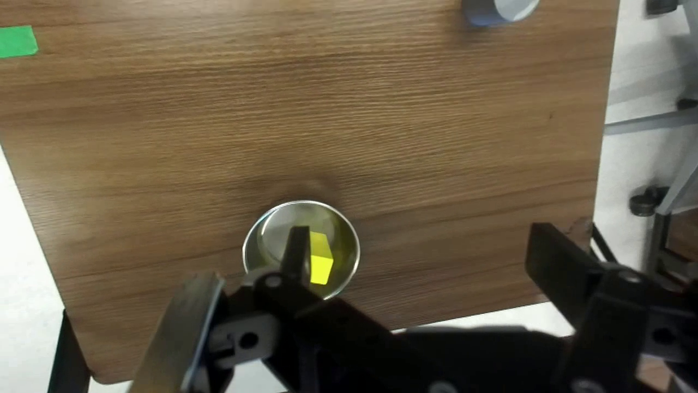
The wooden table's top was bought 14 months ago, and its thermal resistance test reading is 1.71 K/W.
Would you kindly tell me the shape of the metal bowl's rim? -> Round
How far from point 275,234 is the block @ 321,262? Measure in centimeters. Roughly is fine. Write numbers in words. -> Seven centimetres
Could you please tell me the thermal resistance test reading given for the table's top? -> The thermal resistance test reading given for the table's top is 1.71 K/W.
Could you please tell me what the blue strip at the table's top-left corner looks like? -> The strip at the top left of the table is actually green, not blue.
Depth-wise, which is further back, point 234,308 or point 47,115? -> Point 47,115
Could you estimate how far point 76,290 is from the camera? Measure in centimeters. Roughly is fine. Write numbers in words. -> Forty-two centimetres
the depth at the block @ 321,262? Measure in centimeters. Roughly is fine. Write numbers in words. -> Forty centimetres
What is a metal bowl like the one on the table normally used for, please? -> Holding food or small items
